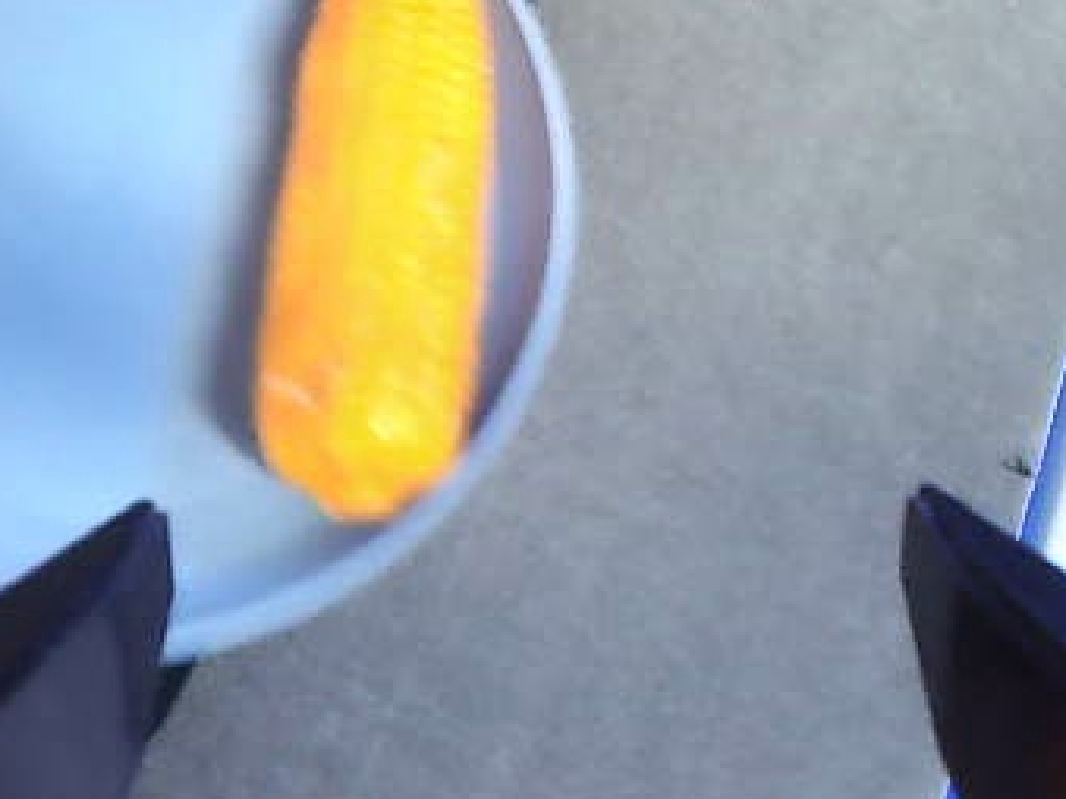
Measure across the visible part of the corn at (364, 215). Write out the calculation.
Physical size ≈ 5.1 cm
Endpoints: (279, 206), (485, 228)
Size in the image = √((485 − 279)² + (228 − 206)²) = 207 px
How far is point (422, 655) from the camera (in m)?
0.370
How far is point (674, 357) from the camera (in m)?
0.409
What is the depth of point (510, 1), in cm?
37.2
